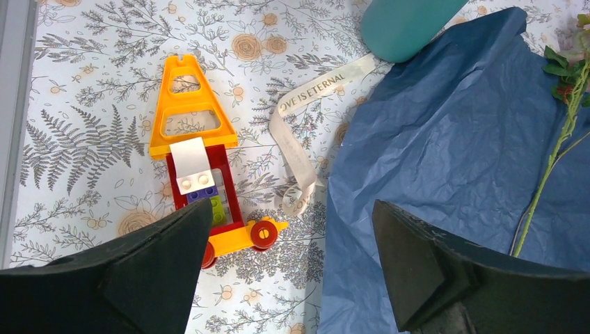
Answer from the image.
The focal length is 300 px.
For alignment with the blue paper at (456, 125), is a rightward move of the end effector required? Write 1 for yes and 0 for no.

1

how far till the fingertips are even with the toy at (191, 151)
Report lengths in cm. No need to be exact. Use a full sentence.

The axial distance from the jaws to the toy at (191, 151) is 12 centimeters.

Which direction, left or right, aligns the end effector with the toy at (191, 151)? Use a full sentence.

To grasp the toy at (191, 151), the jaws have to slide left.

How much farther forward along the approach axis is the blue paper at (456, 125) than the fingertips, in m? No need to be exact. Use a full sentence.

Along where the gripper points, the separation between its tips and the blue paper at (456, 125) is 0.23 meters.

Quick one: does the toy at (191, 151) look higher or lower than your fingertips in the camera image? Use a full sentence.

The toy at (191, 151) is higher in the camera image.

